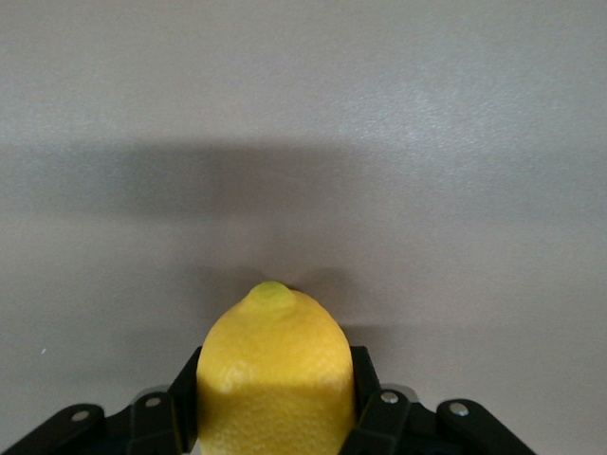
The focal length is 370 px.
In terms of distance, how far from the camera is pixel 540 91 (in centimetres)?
14.3

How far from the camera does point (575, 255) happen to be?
15.6 centimetres

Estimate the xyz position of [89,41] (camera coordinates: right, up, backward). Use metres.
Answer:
(-0.086, 0.075, -0.145)

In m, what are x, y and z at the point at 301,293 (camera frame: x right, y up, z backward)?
(-0.002, -0.026, -0.151)

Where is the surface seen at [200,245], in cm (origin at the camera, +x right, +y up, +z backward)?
(-4.6, -0.7, -16.0)

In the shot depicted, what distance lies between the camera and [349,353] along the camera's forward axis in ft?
0.439

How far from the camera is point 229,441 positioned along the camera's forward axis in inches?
4.44

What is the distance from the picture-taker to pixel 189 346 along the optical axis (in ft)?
0.559

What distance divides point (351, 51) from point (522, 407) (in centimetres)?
17.7

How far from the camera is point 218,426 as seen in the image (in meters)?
0.115

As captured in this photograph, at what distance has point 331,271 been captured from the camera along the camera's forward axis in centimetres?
16.1

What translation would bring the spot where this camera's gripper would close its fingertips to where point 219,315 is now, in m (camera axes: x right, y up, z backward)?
(-0.028, 0.020, -0.003)

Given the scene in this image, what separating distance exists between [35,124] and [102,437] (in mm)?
127

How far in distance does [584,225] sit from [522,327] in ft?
0.168

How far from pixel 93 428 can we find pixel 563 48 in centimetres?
20.5

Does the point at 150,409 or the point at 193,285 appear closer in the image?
the point at 150,409

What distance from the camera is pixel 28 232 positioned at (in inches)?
6.37

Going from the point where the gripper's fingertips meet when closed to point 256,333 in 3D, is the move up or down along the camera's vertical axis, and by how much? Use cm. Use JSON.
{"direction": "up", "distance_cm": 2.4}

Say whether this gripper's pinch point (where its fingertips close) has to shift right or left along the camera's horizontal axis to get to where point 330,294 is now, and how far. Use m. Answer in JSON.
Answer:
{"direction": "right", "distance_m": 0.022}

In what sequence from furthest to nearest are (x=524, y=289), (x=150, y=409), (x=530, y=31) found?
(x=524, y=289) > (x=530, y=31) > (x=150, y=409)

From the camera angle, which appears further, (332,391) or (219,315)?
(219,315)

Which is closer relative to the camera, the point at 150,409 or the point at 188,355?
the point at 150,409

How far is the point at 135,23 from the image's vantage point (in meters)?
0.143

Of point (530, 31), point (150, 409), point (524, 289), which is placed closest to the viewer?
point (150, 409)

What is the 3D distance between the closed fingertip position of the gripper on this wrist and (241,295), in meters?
0.035

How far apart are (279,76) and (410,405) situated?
12.6 centimetres

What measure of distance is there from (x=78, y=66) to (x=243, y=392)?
14.1cm
